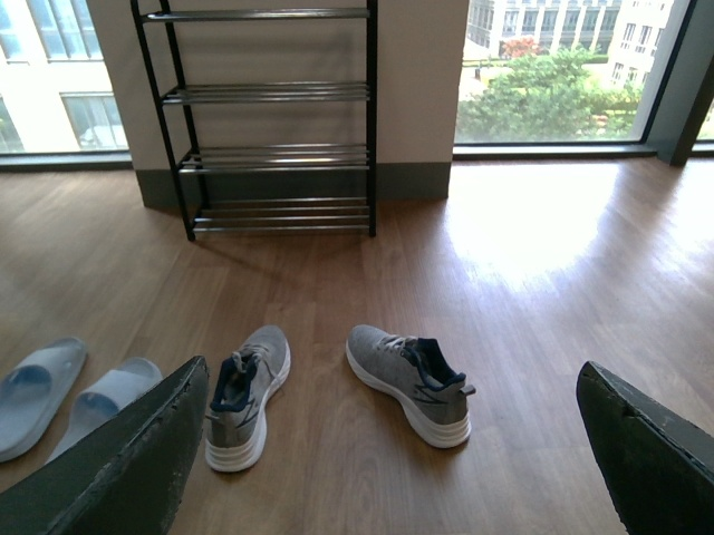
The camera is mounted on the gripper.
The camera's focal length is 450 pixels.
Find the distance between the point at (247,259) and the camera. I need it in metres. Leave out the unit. 1.086
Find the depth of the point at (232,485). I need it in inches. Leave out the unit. 23.9
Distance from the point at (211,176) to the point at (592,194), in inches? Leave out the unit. 47.4
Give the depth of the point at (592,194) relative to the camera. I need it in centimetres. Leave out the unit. 142.3
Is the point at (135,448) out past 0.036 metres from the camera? Yes
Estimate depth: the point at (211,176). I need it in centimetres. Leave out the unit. 134.1
